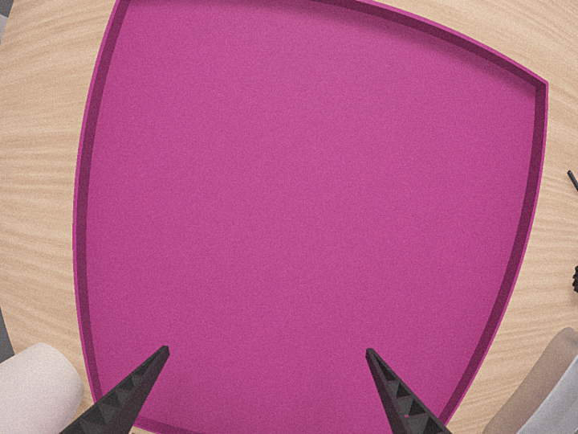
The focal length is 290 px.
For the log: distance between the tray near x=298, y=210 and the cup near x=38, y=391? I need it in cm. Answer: I'd say 20.6 cm.
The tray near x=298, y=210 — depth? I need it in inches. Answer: Roughly 5.6 in from the viewpoint.
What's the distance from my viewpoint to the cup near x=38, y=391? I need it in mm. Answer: 117 mm from the camera.
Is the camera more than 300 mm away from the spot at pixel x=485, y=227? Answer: no
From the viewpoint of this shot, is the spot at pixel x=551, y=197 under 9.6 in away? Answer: yes
